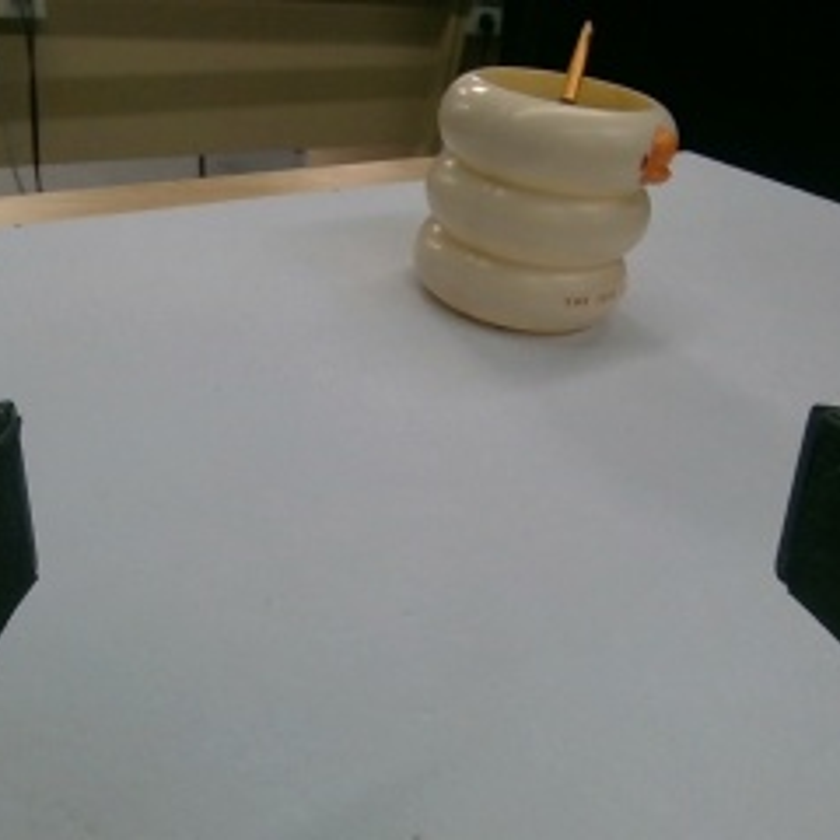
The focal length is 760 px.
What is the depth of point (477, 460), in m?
0.270
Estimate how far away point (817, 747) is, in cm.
18.8
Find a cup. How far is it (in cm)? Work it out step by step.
Location: (537, 197)
Opposite edges: (428, 181), (648, 222)
Apparent size = √((648 − 428)² + (222 − 181)²) = 224 px
True size ≈ 9.8 cm
Depth = focal length × true size ÷ apparent size = 760 × 9.8 ÷ 224 = 33.3 cm
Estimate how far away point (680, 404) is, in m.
0.318
